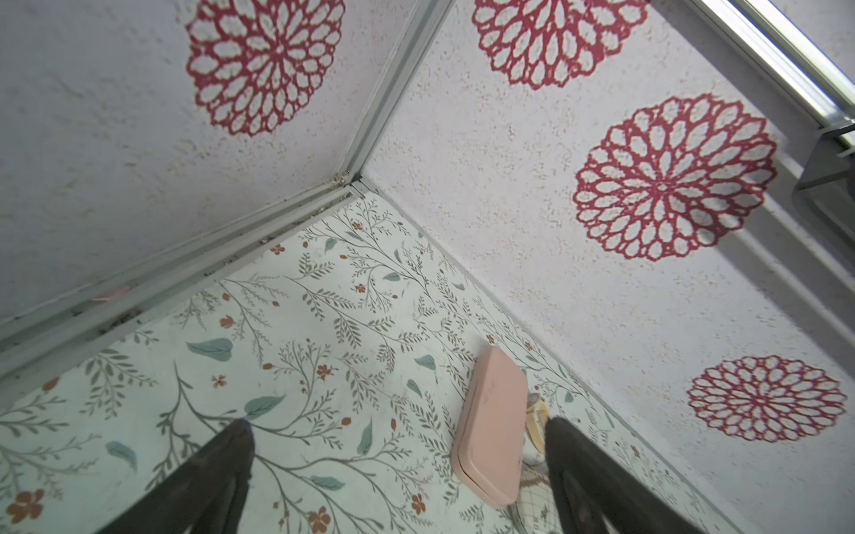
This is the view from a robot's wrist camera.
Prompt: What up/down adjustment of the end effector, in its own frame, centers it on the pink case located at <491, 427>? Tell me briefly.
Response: It's 20.0 cm down in the gripper's frame.

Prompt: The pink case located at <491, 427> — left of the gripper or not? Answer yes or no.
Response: No

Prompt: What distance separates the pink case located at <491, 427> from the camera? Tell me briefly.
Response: Looks like 31.8 cm.

